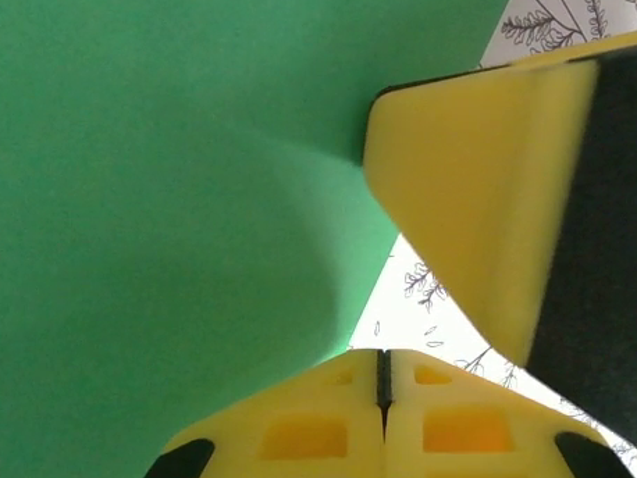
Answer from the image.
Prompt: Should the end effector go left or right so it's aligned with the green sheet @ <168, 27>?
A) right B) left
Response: B

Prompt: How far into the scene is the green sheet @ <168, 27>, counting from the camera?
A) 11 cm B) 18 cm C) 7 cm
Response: C

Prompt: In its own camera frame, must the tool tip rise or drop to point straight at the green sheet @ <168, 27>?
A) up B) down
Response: A

